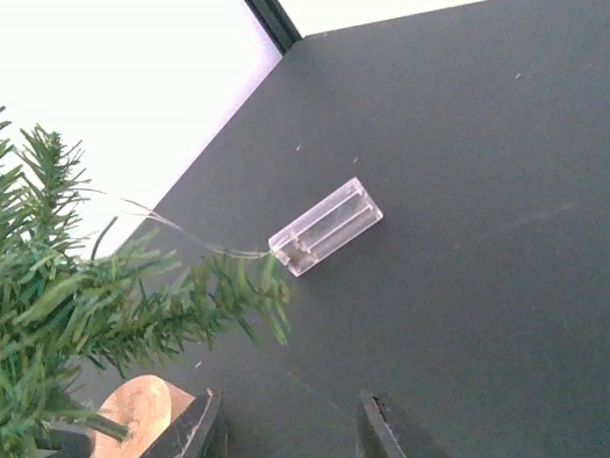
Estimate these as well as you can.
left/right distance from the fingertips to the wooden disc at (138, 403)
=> Estimate: 8.9 centimeters to the left.
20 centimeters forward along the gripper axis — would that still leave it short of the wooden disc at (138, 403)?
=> nope
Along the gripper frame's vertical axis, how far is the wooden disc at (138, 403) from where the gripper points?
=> Shift 12.6 centimeters down.
